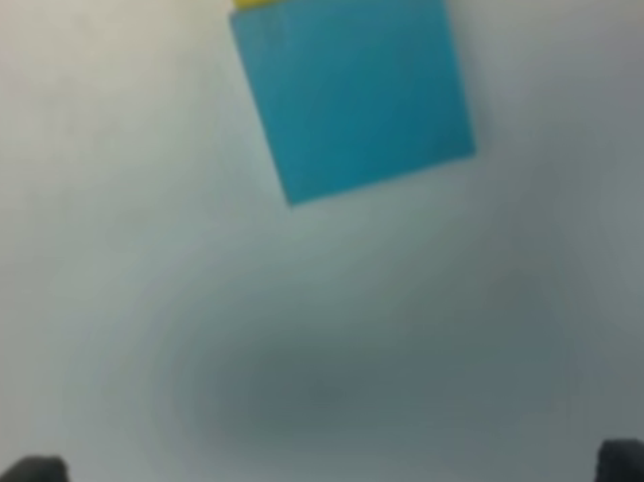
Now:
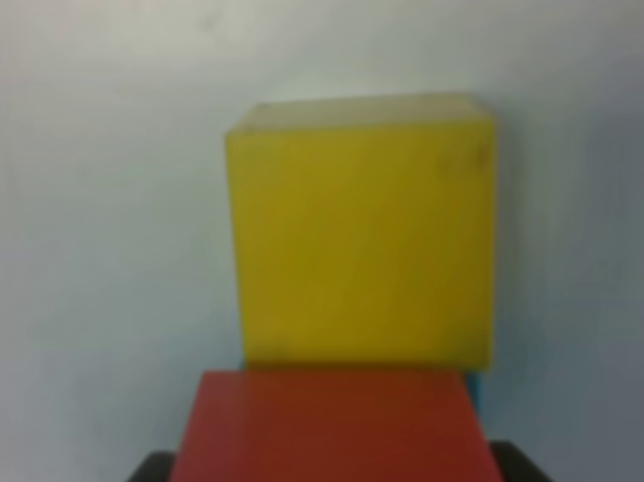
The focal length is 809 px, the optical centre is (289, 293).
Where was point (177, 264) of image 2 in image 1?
[157, 28]
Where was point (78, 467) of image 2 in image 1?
[110, 246]
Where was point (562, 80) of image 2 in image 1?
out of view
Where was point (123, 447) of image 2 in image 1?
[146, 217]
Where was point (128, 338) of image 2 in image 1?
[129, 110]
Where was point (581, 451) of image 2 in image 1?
[545, 126]
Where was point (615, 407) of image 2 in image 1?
[565, 75]
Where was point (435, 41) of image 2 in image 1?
out of view
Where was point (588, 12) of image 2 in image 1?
out of view
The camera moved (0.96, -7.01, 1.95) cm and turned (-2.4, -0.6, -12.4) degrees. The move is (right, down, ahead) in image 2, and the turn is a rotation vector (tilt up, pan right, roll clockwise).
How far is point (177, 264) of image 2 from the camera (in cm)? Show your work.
In image 1: (157, 28)
Lens distortion: small
Without the rotation = (157, 28) rotated by (2.4, 0.6, 12.4) degrees = (228, -31)
Disparity in y = -31 − 264 = -295 px
Pixels from centre = -31 − 293 = -324 px
Depth = (focal length × move down − pixels from centre × move ahead) / disparity = (809 × (-7.01) − (-324) × 1.95) / (-295) = (-5671.09 − (-631.8)) / (-295) = -5039.29 / (-295) = 17.1 cm
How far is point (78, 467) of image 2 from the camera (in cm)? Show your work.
In image 1: (110, 246)
Lens distortion: small
Without the rotation = (110, 246) rotated by (2.4, 0.6, 12.4) degrees = (136, 176)
Disparity in y = 176 − 467 = -291 px
Pixels from centre = 176 − 293 = -117 px
Depth = (focal length × move down − pixels from centre × move ahead) / disparity = (809 × (-7.01) − (-117) × 1.95) / (-291) = (-5671.09 − (-228.15)) / (-291) = -5442.94 / (-291) = 18.7 cm
